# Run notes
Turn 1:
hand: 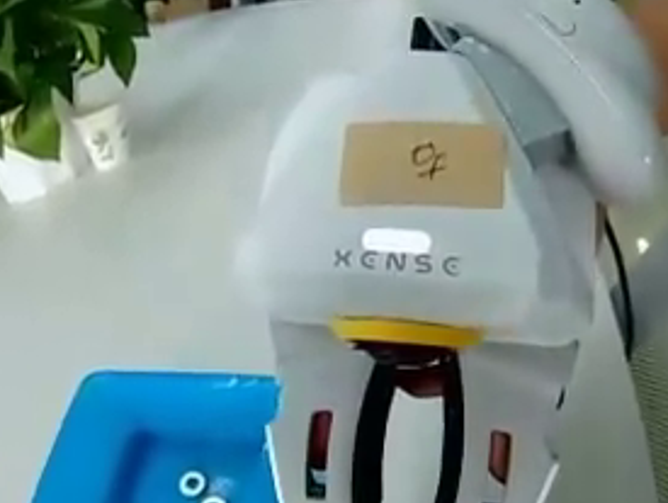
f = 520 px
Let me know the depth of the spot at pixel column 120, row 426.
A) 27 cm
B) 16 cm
A
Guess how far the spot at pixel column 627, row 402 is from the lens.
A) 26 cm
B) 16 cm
A
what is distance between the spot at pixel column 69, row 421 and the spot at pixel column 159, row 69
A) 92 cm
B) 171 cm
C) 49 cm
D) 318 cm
A
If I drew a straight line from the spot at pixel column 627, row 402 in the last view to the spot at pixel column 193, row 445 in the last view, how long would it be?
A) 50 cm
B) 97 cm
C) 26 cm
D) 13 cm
C
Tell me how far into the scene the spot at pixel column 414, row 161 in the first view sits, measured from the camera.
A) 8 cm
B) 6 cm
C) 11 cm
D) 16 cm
A
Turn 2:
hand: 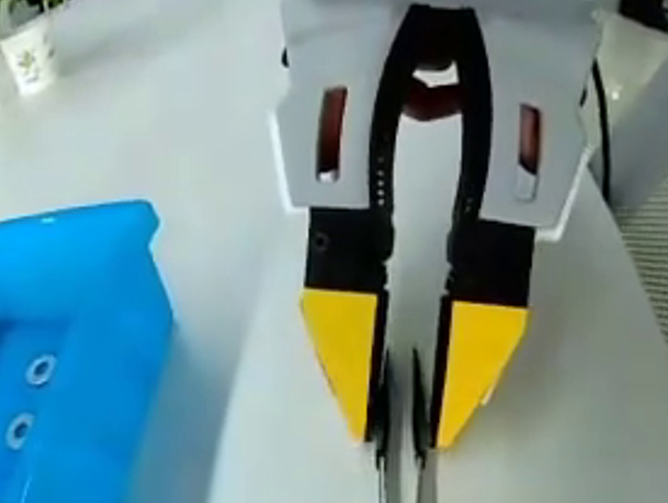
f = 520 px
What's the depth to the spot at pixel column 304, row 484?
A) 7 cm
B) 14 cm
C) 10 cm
B
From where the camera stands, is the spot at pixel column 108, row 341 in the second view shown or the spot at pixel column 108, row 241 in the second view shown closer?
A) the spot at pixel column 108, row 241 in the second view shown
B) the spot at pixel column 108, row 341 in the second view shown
B
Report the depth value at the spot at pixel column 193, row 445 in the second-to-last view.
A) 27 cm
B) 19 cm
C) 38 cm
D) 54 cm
A
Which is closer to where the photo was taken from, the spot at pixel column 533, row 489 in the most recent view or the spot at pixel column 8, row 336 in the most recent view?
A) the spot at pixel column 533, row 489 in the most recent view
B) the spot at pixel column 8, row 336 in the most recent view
A
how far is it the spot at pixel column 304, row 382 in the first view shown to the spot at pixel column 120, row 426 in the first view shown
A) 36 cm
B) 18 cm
B
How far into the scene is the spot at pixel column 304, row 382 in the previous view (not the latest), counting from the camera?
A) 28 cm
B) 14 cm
B
